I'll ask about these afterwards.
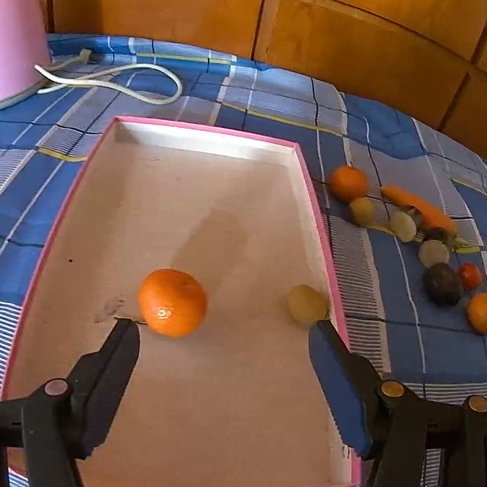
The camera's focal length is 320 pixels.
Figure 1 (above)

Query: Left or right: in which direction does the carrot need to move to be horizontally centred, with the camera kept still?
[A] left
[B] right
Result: [A]
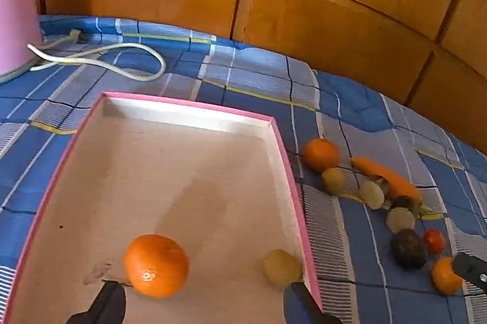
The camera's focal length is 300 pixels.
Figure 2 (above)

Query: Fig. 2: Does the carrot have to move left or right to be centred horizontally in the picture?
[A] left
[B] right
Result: [A]
